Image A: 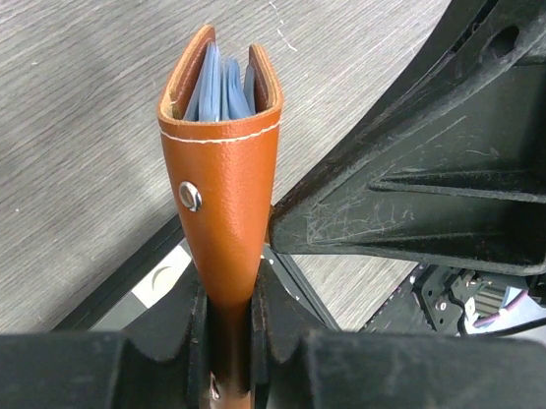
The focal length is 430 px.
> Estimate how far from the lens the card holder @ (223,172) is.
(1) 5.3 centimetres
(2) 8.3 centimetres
2
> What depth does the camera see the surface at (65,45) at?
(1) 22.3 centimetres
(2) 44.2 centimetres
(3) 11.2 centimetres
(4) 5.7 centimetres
1
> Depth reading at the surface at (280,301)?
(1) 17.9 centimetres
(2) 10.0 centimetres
2
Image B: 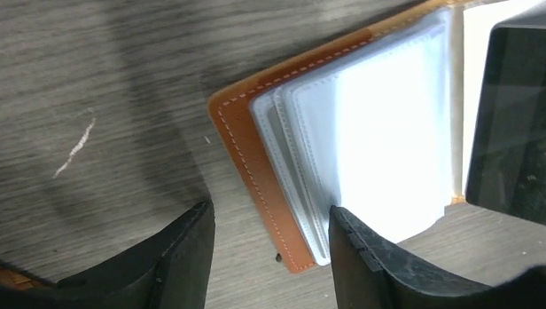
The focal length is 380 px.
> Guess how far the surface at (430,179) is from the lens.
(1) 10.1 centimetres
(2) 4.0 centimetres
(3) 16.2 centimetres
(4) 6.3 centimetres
3
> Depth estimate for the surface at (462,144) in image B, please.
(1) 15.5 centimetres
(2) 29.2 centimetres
1
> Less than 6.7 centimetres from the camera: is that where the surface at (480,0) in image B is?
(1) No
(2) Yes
1
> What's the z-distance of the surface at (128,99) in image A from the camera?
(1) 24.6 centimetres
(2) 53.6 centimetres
1
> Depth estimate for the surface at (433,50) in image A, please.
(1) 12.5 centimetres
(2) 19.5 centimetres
1
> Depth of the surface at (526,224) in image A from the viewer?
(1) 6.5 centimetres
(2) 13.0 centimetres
2
